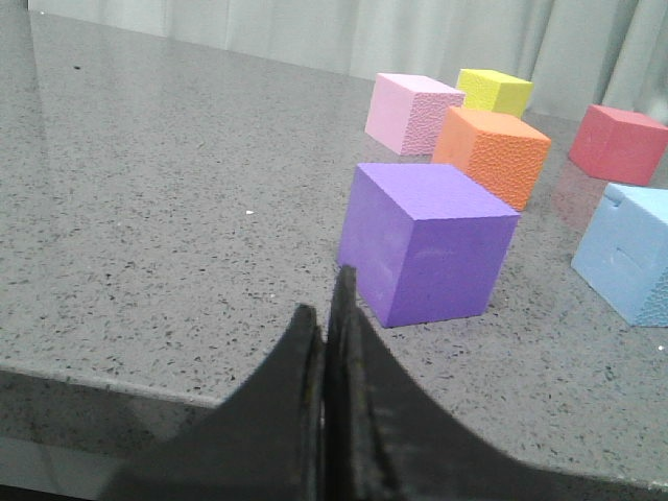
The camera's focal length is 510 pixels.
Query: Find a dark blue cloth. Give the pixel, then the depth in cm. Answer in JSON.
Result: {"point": null, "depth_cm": null}
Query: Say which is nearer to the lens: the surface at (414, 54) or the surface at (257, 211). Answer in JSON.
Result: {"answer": "surface at (257, 211)"}
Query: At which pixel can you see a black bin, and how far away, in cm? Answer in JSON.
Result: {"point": null, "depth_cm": null}
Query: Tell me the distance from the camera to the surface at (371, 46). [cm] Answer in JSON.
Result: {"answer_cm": 72.6}
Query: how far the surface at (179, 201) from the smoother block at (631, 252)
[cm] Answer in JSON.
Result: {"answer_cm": 26.2}
